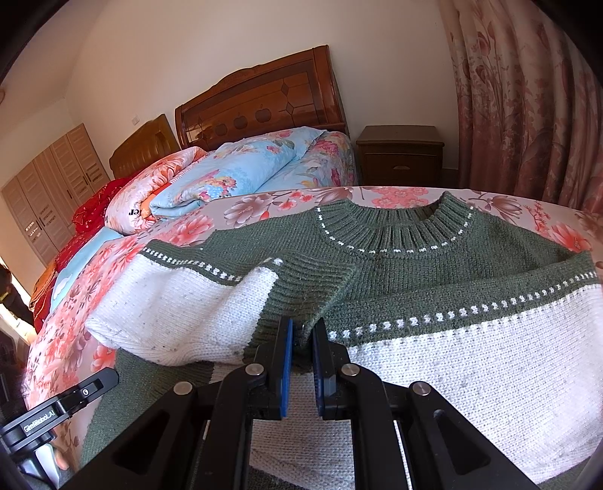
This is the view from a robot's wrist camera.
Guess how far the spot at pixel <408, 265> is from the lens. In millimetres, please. It's about 158 millimetres away.
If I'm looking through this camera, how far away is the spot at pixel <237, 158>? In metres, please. 0.838 metres, roughly.
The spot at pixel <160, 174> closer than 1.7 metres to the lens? Yes
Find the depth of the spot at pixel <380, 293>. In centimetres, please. 14.9 centimetres from the camera.
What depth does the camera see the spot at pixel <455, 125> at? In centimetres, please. That's 100.0 centimetres.
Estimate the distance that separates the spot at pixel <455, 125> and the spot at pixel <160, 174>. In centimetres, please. Straight line: 172.6 centimetres.
